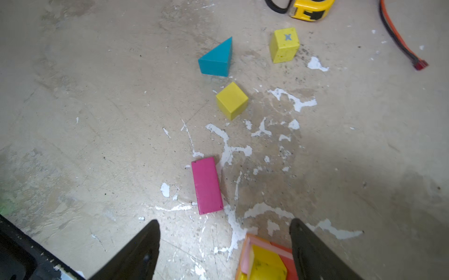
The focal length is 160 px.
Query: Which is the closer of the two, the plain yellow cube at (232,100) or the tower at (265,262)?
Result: tower
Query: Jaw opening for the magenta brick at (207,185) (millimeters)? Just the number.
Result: 30
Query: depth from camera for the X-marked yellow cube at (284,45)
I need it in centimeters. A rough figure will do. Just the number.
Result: 21
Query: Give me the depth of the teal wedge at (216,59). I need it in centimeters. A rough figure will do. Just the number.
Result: 21
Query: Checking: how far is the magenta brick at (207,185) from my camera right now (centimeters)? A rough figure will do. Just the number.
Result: 19
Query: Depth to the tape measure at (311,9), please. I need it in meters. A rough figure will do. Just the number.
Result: 0.23
